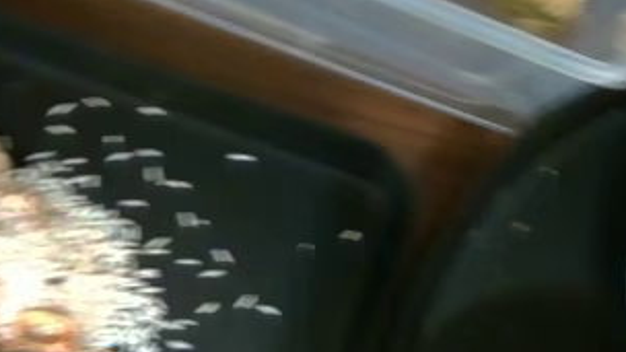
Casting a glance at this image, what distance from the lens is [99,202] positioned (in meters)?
0.30

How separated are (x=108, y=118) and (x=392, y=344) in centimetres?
15.8

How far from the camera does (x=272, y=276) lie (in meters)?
0.29

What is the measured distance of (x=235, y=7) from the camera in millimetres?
307

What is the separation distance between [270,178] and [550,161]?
0.13 metres

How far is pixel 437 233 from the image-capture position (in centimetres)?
29.2

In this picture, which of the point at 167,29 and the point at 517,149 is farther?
the point at 167,29

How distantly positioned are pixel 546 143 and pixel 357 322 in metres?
0.11

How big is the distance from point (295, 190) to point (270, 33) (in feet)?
0.23

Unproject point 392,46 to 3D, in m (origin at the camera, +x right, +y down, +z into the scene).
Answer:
(0.036, -0.057, 0.296)

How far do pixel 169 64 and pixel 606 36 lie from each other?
194 millimetres

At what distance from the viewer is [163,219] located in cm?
29.8

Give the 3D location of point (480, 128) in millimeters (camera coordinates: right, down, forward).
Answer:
(77, -22, 299)

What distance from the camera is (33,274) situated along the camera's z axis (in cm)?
28.9

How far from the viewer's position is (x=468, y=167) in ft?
0.98

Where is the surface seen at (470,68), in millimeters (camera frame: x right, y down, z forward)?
(70, -47, 290)

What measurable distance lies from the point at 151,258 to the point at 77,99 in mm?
78

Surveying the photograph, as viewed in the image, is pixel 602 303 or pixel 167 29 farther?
pixel 167 29

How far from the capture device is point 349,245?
0.962 feet

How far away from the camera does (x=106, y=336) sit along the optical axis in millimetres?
289
